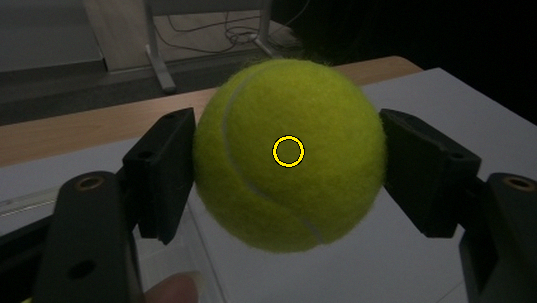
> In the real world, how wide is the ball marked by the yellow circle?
The ball marked by the yellow circle: about 6.8 cm.
